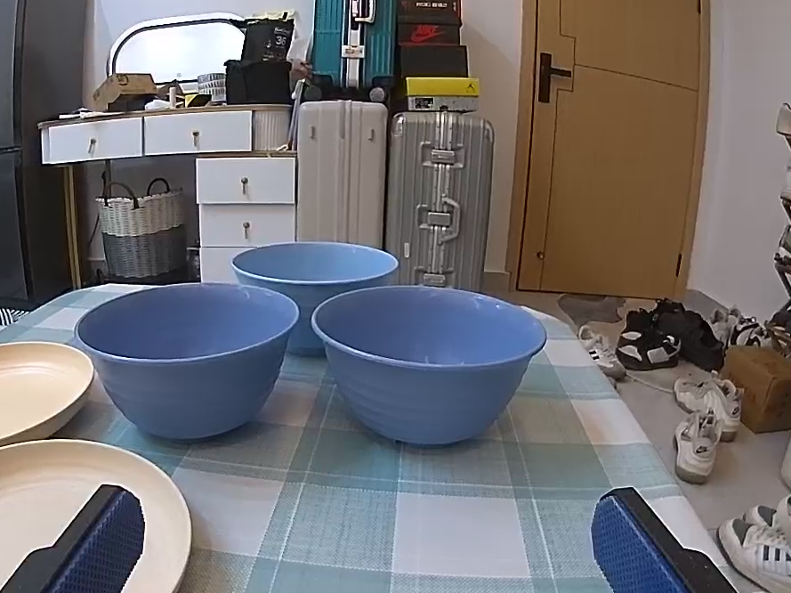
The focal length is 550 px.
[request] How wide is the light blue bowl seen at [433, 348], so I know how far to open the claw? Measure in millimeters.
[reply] For the light blue bowl seen at [433, 348], the width is 137mm.
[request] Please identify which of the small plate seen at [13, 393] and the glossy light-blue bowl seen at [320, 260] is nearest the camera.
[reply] From the camera's viewpoint, the closer of the small plate seen at [13, 393] and the glossy light-blue bowl seen at [320, 260] is the small plate.
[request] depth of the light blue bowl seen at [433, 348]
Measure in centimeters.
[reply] The range from the camera to the light blue bowl seen at [433, 348] is 49.9cm.
